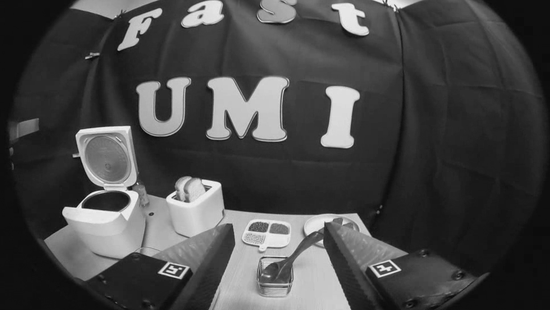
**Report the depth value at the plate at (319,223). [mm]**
Around 633 mm.

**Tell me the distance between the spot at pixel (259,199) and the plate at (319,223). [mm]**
Around 330 mm.

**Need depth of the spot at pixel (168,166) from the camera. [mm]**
Around 800 mm.

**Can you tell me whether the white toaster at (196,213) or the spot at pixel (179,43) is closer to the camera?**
The white toaster at (196,213).

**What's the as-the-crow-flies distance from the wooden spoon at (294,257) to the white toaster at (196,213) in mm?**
Around 324 mm.

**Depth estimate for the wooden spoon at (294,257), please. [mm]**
Around 342 mm.

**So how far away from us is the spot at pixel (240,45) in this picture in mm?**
Around 694 mm.

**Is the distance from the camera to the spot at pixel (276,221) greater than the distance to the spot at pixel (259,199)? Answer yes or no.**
No.

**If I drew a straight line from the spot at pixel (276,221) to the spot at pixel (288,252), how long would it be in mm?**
Around 179 mm.

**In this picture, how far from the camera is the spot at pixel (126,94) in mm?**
Around 649 mm.

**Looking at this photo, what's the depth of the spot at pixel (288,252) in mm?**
Around 488 mm.

